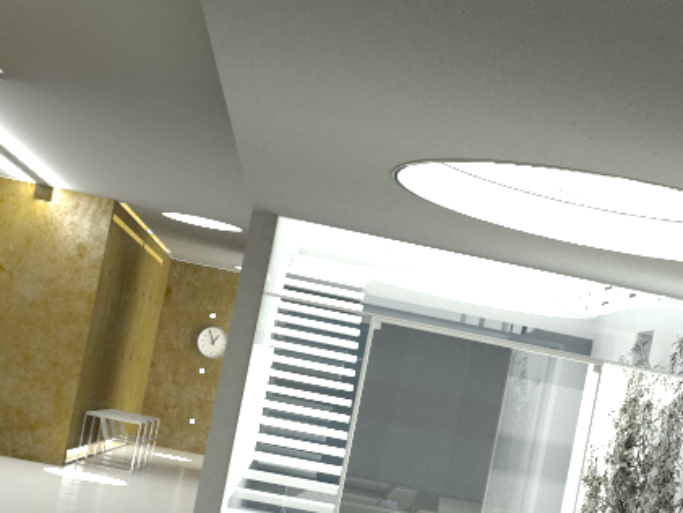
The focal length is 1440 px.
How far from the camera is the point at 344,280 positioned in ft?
35.4

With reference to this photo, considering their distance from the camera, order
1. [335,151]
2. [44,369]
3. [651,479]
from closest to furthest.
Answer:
1. [335,151]
2. [651,479]
3. [44,369]

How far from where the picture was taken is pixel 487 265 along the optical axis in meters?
10.8

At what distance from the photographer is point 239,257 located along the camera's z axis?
2277 centimetres

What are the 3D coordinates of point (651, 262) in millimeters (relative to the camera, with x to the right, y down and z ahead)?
(2001, 31, 9199)

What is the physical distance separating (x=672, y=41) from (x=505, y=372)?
259 inches

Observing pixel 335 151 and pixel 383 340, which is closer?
pixel 335 151

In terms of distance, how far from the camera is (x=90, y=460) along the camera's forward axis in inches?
760

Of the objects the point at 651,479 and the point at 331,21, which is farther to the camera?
the point at 651,479

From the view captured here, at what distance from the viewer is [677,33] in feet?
13.9

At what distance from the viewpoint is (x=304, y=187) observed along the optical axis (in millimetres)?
9096

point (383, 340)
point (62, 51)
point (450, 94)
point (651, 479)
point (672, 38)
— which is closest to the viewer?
point (672, 38)

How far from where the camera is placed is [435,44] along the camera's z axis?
196 inches

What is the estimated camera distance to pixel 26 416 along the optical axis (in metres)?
17.7

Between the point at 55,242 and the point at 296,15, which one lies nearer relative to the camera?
the point at 296,15

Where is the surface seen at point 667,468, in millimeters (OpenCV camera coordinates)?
(2872, 1859, 12404)

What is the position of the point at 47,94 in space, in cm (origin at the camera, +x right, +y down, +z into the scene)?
(-222, -121, 1140)

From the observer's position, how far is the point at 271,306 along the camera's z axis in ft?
35.3

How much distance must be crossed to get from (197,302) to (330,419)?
50.3 ft

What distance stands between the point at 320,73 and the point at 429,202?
9.50 ft

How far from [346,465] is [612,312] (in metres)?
2.32

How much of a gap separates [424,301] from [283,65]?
5.17m

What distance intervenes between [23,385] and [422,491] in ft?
27.4
